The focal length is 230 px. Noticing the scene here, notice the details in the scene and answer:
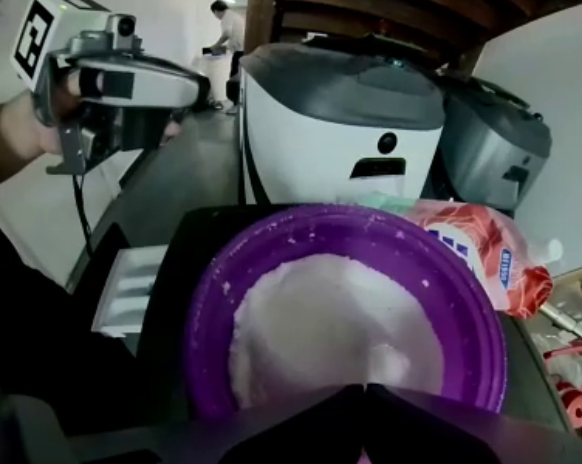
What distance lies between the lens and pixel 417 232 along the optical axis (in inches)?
5.83

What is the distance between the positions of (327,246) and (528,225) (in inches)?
52.96

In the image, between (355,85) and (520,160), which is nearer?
(355,85)

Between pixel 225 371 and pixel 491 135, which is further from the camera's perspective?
pixel 491 135

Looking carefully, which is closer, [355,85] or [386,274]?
[386,274]

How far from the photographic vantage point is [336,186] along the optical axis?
56.0 cm

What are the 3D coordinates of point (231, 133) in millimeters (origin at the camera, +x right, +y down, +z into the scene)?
(-788, -1246, 3036)

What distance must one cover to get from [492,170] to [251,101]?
0.86 m

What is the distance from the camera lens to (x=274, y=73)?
0.48m

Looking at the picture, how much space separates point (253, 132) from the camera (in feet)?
2.07

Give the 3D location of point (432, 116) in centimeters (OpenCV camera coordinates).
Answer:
(33.0, -30.5, 49.1)

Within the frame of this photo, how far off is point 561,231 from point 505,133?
612 mm

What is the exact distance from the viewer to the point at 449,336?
126 millimetres

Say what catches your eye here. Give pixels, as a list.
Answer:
- purple bowl (205,342)
- detergent drawer (123,290)

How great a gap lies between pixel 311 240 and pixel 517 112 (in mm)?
975

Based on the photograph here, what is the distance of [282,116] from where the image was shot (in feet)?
1.60

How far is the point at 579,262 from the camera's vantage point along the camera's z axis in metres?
0.53

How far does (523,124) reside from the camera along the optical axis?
54.4 cm
